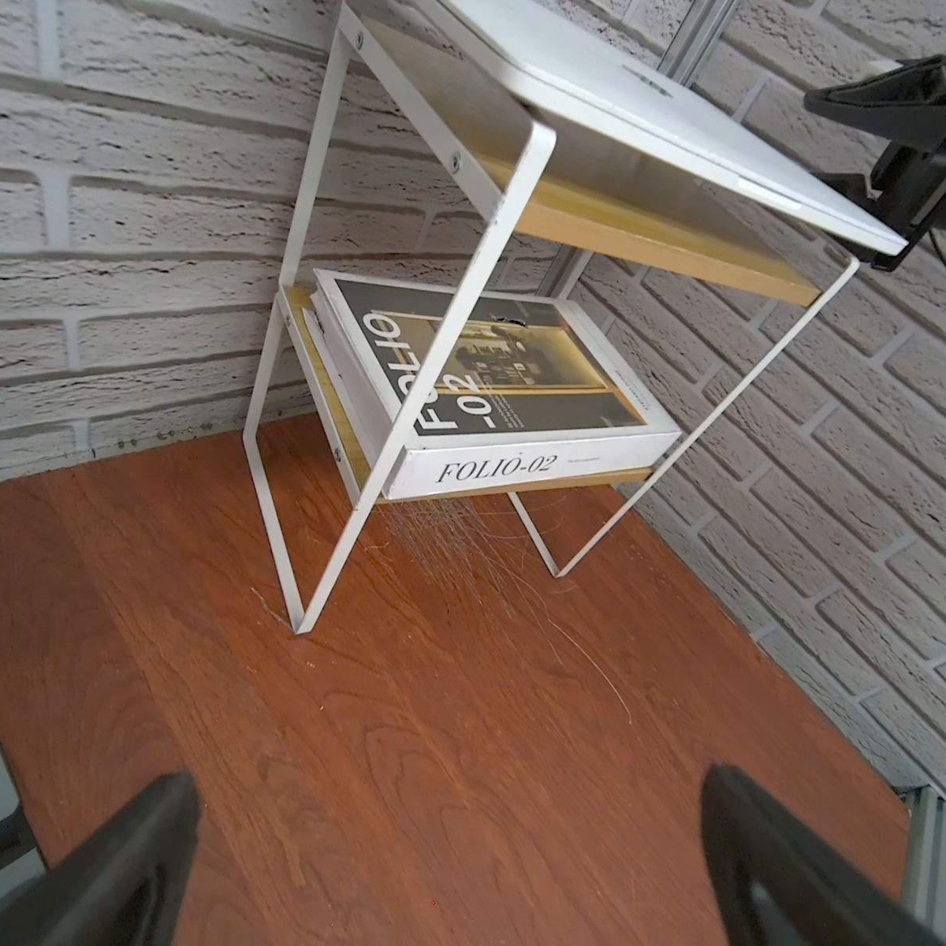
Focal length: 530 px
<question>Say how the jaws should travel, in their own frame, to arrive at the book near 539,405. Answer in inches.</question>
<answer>2.5 in right, 1.5 in down and 11.9 in forward</answer>
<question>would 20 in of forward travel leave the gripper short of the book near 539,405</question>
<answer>no</answer>
